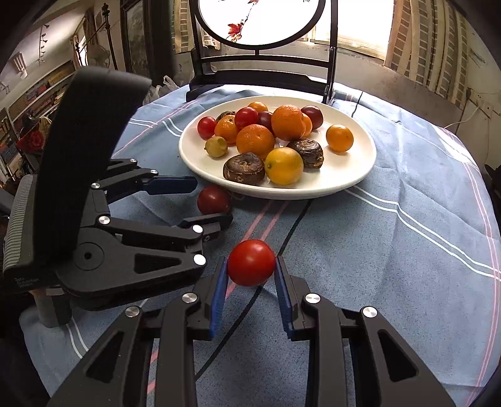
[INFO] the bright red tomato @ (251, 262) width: 0.029 metres
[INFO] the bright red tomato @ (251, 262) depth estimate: 0.107 metres
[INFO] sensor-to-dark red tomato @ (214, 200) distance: 0.168 metres
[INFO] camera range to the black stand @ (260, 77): 0.368 metres
